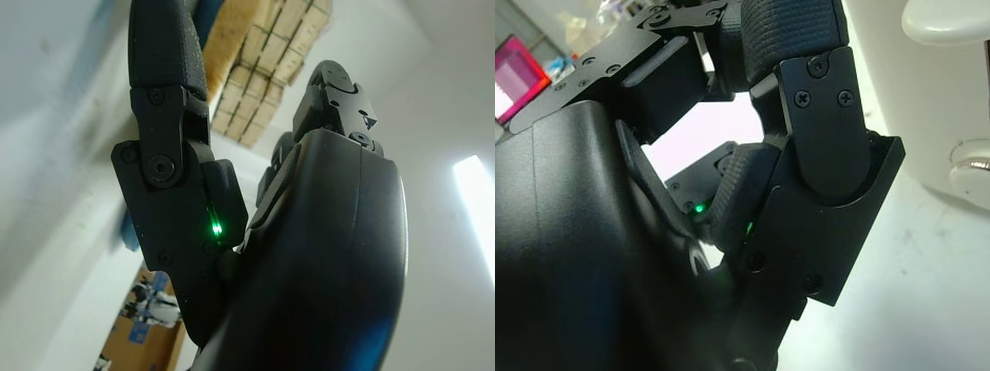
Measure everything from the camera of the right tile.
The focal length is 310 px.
the lever at column 975, row 16 / the spot at pixel column 905, row 113 distance (m): 0.078
the spot at pixel column 579, row 8 range from camera (m): 3.424
range the spot at pixel column 964, row 297 to the spot at pixel column 579, row 8 (m): 4.342
